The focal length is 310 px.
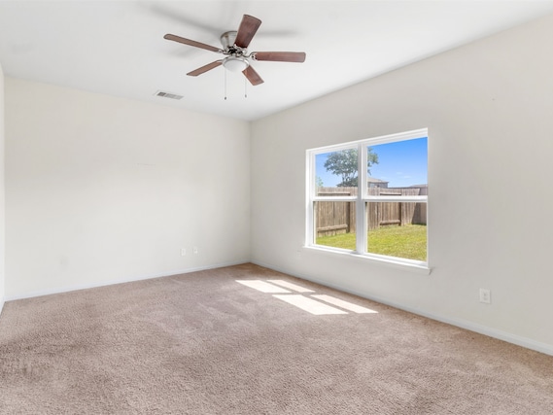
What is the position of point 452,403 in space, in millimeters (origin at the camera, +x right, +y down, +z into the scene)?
(1059, 1185, 1917)

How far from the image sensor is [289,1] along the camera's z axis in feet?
7.52

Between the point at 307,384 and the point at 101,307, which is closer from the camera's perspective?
the point at 307,384

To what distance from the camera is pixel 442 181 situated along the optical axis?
3.18 meters

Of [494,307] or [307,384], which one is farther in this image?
[494,307]

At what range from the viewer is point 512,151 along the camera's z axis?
2724 mm

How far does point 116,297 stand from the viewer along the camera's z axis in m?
3.78

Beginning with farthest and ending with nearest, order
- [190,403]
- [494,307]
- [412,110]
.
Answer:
1. [412,110]
2. [494,307]
3. [190,403]

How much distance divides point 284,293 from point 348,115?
2.47 metres

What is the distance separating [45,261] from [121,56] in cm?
272

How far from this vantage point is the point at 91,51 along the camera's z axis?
9.80ft

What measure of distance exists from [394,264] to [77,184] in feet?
13.6

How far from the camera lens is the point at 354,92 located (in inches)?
157

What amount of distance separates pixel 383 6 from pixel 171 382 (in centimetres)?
310

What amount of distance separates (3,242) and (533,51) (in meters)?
5.58

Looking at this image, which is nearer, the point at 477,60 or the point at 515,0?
the point at 515,0

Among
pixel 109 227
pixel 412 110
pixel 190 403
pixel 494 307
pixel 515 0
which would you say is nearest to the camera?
pixel 190 403

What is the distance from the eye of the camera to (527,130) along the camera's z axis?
265cm

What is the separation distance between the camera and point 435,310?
10.6 ft

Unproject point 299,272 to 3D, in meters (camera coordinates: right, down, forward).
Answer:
(0.36, 1.01, 4.84)

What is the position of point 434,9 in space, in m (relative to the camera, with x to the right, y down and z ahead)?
(1.20, -1.51, 2.41)

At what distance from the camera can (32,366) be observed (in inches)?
87.3

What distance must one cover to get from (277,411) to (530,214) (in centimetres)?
251
